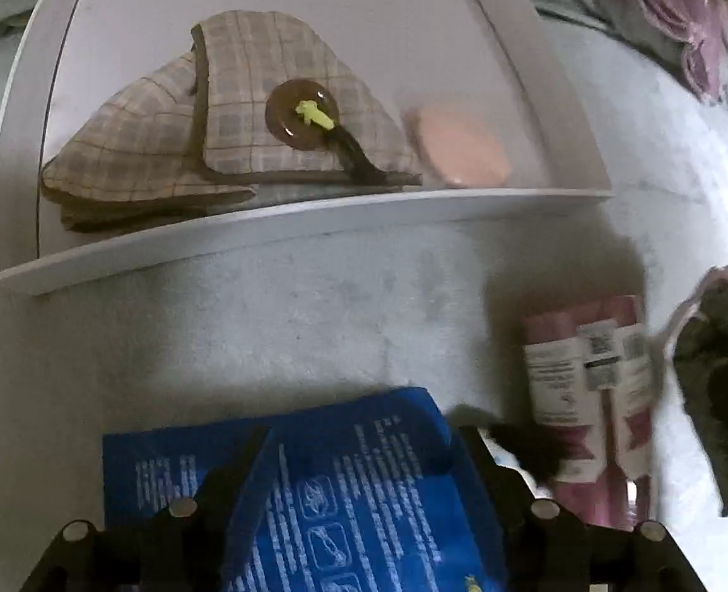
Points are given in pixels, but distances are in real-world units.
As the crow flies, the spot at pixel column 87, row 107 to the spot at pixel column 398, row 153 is 0.138 m.
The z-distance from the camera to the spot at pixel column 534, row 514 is 0.069 m.
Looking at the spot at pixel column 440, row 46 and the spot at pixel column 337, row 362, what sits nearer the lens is the spot at pixel column 337, row 362.
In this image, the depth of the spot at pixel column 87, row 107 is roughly 0.124 m.
